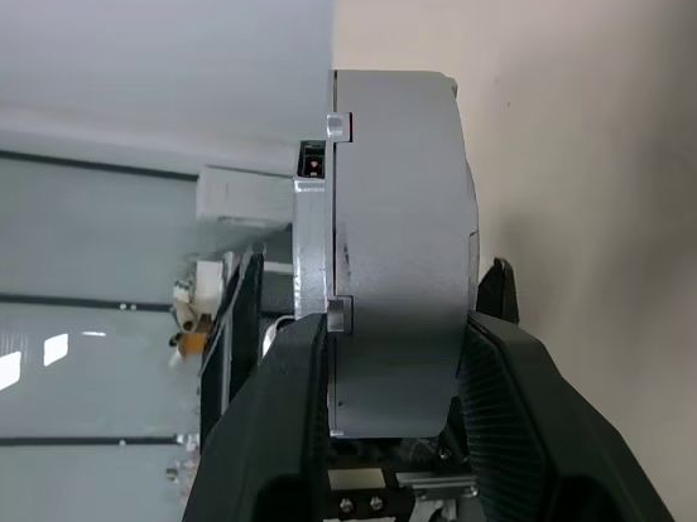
distance from camera to the spot at [378, 284] ... 3.6 inches
straight-line distance the spot at [373, 295] to the spot at [445, 289] ... 0.5 inches
distance camera to the spot at [309, 400] ... 2.6 inches
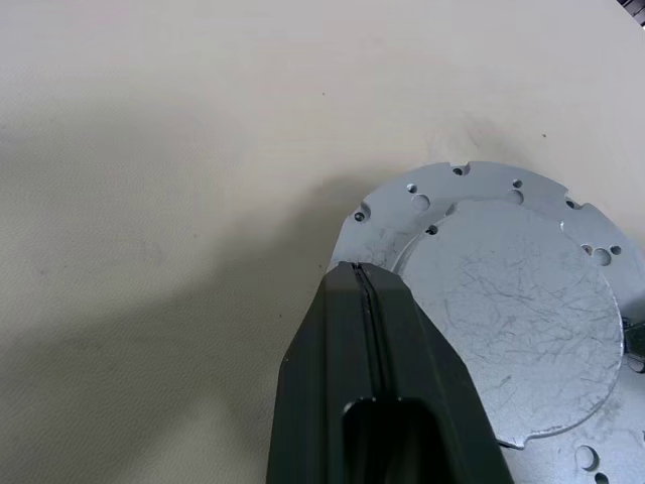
distance from camera to the spot at [90, 334] ... 4.0 inches
straight-line distance the spot at [217, 273] to the spot at [47, 433] ... 2.2 inches
distance camera to the spot at [166, 365] ... 4.1 inches
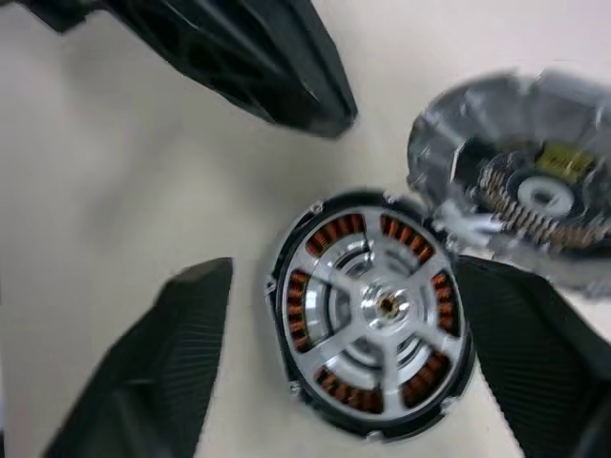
distance from camera to the spot at [497, 218] ... 5.2 inches
straight-line distance the spot at [170, 21] to the spot at [573, 256] ... 5.3 inches
distance camera to the spot at [417, 172] ... 5.2 inches
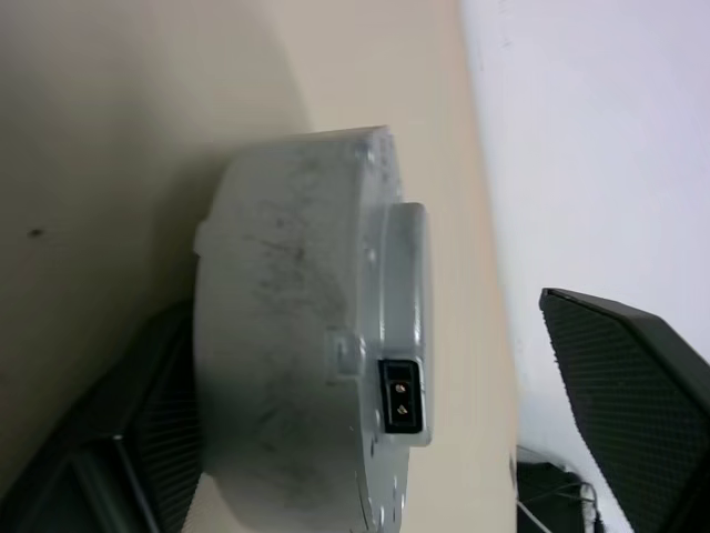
distance from camera to the spot at [314, 269] ... 2.7 inches
straight-line distance the spot at [314, 269] to the spot at [219, 431] ... 1.2 inches
distance camera to the spot at [639, 333] ... 2.7 inches
